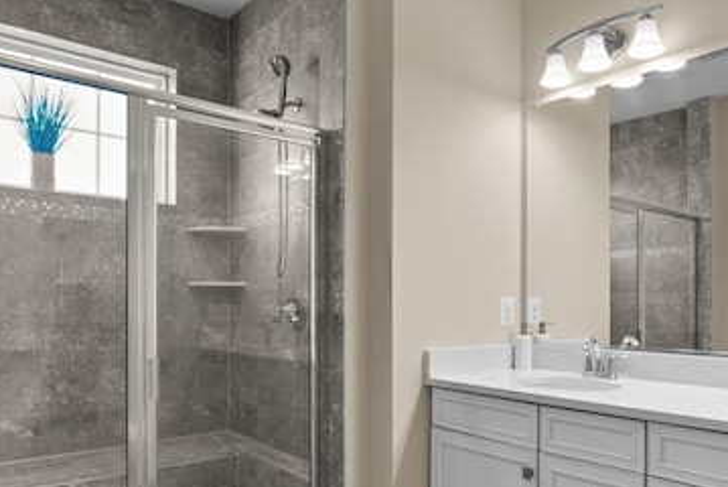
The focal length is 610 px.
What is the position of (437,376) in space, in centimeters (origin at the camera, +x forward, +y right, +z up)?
(227, 28, -50)

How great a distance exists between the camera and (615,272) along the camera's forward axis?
2.31 m

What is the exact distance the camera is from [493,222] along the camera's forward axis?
254 centimetres

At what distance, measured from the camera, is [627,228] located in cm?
229

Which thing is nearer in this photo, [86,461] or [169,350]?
[169,350]

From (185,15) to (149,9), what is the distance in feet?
0.62

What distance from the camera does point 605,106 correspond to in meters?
2.41

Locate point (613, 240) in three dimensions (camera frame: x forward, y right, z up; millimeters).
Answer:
(2342, 1000, 15)

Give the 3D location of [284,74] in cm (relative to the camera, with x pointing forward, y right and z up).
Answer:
(297, -33, 76)

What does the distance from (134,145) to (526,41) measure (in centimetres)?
166

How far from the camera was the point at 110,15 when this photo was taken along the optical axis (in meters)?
3.31

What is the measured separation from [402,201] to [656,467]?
1.25 m

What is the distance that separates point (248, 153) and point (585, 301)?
1423mm

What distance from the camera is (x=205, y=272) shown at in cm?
222

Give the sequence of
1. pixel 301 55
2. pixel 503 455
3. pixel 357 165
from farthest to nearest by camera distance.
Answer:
1. pixel 301 55
2. pixel 357 165
3. pixel 503 455

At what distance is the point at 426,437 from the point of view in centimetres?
229

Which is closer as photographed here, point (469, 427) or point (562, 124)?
point (469, 427)

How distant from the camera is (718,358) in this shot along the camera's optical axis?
1905mm

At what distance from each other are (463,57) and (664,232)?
106cm

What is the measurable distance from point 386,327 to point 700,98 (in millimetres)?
1388

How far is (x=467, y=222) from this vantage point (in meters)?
2.47

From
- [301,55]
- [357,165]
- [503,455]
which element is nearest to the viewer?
[503,455]

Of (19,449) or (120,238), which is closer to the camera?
(120,238)
